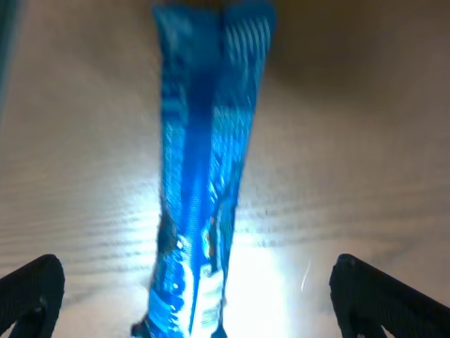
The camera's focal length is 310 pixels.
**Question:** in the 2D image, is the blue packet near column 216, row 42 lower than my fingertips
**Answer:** No.

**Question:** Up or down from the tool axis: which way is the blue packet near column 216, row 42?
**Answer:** The gripper should go up.

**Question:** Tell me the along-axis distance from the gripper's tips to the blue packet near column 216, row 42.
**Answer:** The blue packet near column 216, row 42 is 2.8 in ahead.

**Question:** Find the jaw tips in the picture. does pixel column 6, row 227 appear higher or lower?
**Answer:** In the picture, pixel column 6, row 227 appears higher than the jaw tips.

